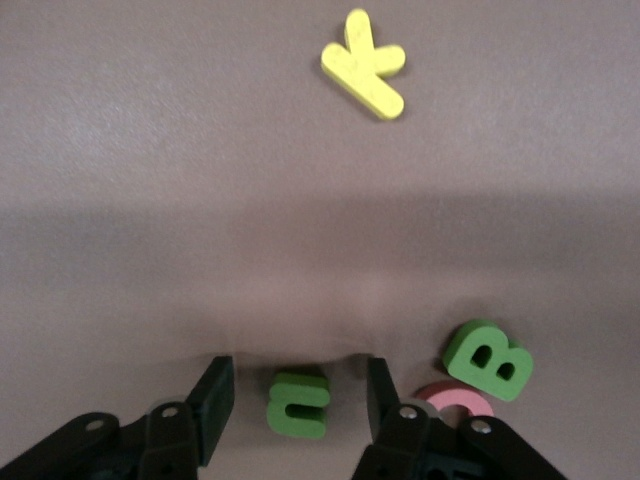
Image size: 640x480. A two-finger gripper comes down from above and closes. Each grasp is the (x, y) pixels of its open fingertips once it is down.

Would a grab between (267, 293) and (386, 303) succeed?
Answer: No

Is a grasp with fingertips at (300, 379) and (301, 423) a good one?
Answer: No

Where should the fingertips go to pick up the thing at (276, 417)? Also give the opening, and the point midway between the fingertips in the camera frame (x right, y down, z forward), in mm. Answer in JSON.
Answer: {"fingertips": [[240, 398], [353, 405]], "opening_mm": 46, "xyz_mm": [-11, 65, 159]}

